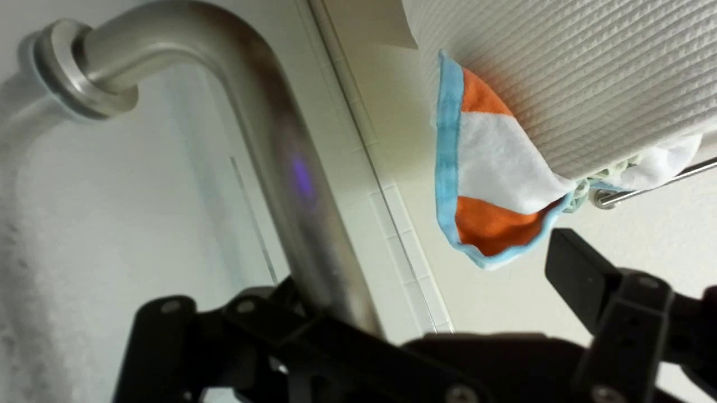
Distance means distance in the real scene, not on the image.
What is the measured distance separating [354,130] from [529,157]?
0.596 meters

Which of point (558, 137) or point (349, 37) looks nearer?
point (558, 137)

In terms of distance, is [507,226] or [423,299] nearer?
[507,226]

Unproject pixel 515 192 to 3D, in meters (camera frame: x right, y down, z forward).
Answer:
(0.148, -0.010, 0.396)

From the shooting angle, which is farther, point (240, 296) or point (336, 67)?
point (336, 67)

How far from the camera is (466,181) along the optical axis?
16.08 inches

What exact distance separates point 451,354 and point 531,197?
13.35 inches

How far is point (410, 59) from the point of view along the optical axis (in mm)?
917

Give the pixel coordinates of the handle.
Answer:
(287,173)

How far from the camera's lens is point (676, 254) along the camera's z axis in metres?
0.888

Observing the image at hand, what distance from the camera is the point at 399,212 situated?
922 mm

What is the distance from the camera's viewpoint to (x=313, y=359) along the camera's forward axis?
0.291 ft

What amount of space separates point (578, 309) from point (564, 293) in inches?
0.40

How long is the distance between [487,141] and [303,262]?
30.9 centimetres

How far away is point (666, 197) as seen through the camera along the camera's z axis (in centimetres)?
87.3

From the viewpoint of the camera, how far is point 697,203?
2.825 ft

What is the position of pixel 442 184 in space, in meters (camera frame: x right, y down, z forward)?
(0.082, -0.018, 0.420)

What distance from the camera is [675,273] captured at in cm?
89.7
